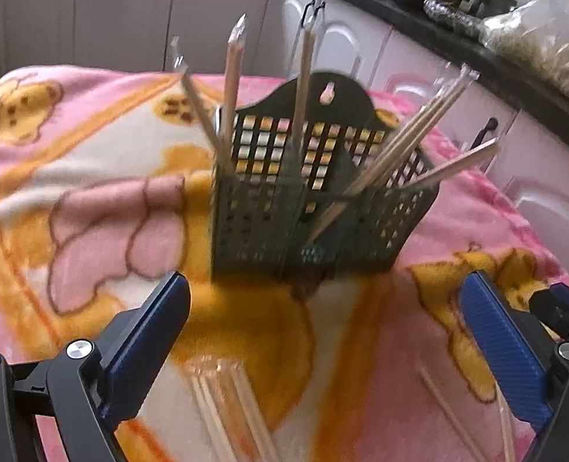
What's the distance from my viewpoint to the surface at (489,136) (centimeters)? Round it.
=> Approximately 55 cm
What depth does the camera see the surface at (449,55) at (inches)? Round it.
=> Approximately 22 in
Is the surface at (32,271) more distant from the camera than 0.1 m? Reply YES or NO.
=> YES
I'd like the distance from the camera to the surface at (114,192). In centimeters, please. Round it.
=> Approximately 33 cm
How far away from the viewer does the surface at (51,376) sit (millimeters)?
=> Approximately 66 mm
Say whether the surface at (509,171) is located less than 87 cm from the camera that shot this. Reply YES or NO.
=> YES
